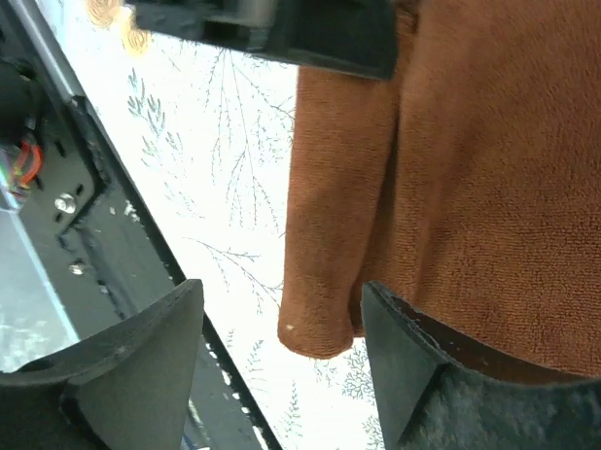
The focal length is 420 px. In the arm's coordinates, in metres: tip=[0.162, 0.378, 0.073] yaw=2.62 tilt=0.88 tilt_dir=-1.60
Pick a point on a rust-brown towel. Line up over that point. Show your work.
Rust-brown towel: pixel (490, 185)
Going straight down, the gripper lands at: (321, 270)
Error right in the image ~ 0.062 m
Error up in the image ~ 0.035 m
Image right, in the arm's axes = (cos(yaw), sin(yaw)) = (cos(2.62), sin(2.62)) = (-0.867, 0.498)
Image up, in the arm's axes = (-sin(yaw), cos(yaw)) = (-0.498, -0.867)
Move = error right * image right + error up * image up = 0.062 * (-0.867, 0.498) + 0.035 * (-0.498, -0.867) = (-0.071, 0.001) m
Target = tip + move = (0.162, 0.378) + (-0.071, 0.001) = (0.091, 0.379) m
Length of the move = sqrt((-0.071)**2 + 0.001**2) = 0.071 m
Lined up to begin with (within 0.02 m)? 0.071 >= 0.02, so no
